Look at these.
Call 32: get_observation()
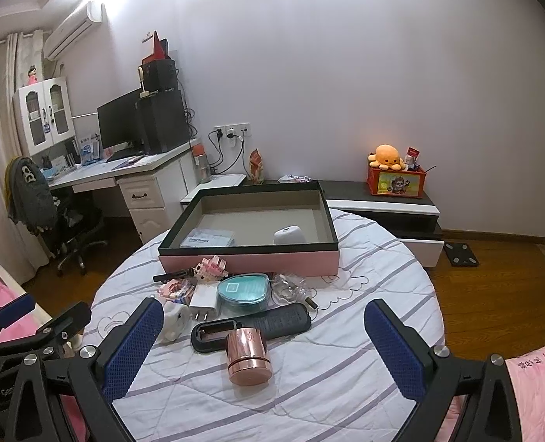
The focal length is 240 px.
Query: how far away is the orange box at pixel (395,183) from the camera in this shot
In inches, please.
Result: 47.9 inches
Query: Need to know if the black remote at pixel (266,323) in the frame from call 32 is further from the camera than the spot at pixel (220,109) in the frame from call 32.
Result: No
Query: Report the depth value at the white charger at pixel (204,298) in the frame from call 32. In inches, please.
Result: 12.3 inches
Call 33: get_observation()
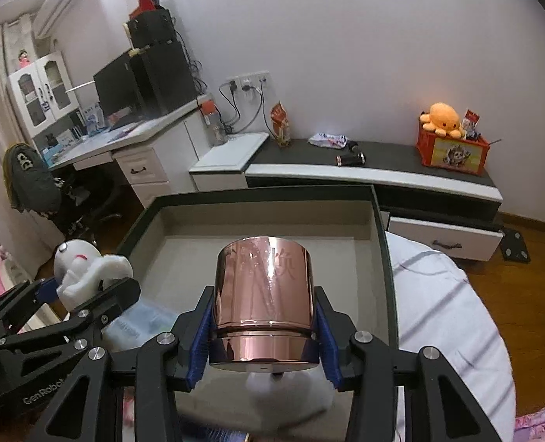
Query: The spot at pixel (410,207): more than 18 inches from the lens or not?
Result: Yes
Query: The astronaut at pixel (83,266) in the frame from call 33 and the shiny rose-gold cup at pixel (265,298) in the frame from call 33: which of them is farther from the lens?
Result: The astronaut
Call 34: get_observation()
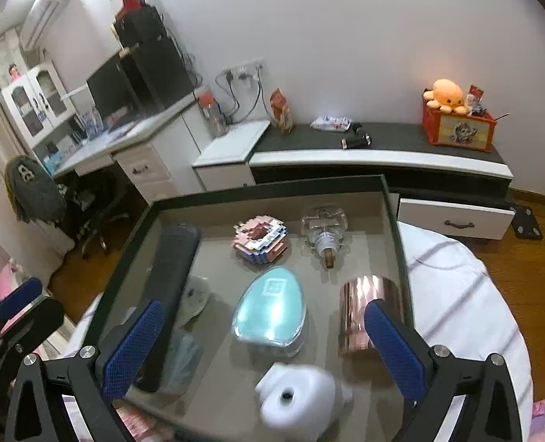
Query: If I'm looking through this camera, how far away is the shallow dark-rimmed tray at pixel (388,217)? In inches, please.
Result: 7.8 inches
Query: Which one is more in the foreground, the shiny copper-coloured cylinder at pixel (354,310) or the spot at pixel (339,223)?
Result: The shiny copper-coloured cylinder at pixel (354,310)
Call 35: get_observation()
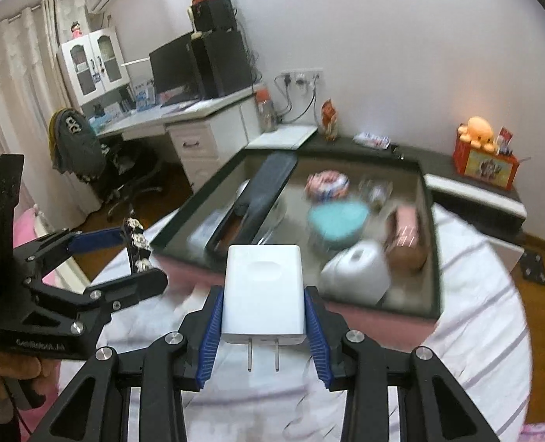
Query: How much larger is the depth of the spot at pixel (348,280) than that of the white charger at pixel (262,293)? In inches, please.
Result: 2.6 inches
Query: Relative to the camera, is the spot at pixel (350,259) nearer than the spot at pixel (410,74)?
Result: Yes
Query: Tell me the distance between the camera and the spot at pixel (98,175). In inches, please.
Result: 52.5 inches
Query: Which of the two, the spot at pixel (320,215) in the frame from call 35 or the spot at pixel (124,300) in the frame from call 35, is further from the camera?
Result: The spot at pixel (320,215) in the frame from call 35
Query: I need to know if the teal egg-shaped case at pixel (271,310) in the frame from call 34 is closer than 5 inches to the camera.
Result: No
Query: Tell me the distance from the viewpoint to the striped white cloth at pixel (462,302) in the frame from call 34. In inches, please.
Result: 6.1 inches
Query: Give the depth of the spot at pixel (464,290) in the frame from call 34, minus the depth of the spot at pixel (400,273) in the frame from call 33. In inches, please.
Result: -2.2 inches
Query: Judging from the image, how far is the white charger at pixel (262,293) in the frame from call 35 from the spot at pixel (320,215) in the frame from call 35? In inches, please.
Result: 6.5 inches
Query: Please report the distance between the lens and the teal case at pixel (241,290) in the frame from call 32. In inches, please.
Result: 12.2 inches
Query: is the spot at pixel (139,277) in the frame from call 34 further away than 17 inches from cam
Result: No
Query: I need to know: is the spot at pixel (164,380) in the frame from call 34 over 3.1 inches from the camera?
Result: Yes
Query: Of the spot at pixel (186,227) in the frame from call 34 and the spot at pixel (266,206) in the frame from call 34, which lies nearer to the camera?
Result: The spot at pixel (186,227) in the frame from call 34
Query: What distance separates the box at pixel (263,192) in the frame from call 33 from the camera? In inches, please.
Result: 10.8 inches
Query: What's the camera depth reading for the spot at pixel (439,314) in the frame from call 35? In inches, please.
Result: 5.2 inches
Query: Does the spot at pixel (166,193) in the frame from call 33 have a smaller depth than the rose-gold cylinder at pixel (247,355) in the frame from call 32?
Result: No
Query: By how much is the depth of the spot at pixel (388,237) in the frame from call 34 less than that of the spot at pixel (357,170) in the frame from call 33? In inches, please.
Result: 28.7 inches
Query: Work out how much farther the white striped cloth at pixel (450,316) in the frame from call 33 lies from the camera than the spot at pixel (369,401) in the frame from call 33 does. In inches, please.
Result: 4.7 inches
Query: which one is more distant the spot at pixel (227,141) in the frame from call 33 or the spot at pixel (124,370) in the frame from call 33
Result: The spot at pixel (227,141) in the frame from call 33
